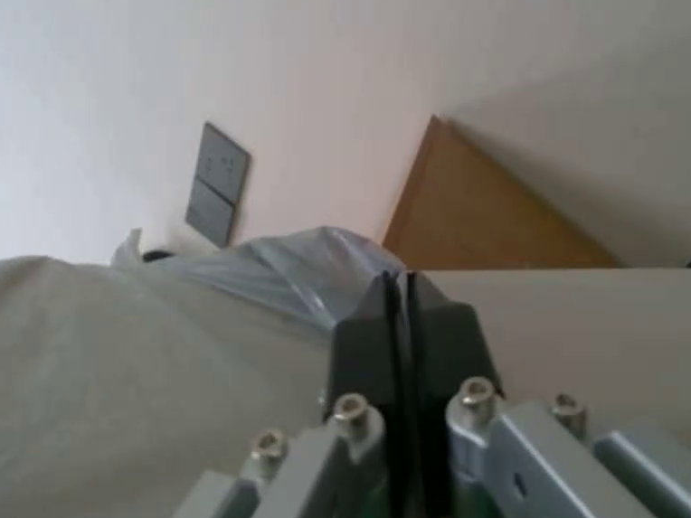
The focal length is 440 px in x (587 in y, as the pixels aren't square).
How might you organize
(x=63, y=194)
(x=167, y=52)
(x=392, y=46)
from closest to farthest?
1. (x=392, y=46)
2. (x=167, y=52)
3. (x=63, y=194)

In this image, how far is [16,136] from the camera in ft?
3.10

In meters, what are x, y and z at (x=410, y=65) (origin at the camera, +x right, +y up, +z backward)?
(0.093, 0.207, -0.617)

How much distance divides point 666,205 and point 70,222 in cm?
113.0

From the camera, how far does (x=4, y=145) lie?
96.5 cm

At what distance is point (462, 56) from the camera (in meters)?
0.59

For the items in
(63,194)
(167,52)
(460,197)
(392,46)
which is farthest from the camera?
(63,194)

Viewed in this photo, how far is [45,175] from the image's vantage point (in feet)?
3.17

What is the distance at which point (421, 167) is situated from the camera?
0.52 metres

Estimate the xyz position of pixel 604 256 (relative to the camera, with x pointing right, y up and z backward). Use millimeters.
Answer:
(379, 3, -618)

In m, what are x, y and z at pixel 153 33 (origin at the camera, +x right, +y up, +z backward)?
(-0.316, 0.280, -0.740)

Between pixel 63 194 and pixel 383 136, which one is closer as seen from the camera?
pixel 383 136

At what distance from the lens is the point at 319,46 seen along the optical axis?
0.65 meters

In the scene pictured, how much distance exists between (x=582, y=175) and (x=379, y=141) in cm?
29.7

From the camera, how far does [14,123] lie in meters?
0.93

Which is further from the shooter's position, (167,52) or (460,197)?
(167,52)

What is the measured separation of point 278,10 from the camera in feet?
2.13

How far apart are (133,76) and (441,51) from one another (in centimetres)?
54.0

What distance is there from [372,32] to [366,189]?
0.19 metres

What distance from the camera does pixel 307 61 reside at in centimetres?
66.8

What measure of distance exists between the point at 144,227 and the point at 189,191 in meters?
0.15

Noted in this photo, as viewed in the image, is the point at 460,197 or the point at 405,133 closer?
the point at 460,197

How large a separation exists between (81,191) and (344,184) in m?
0.59
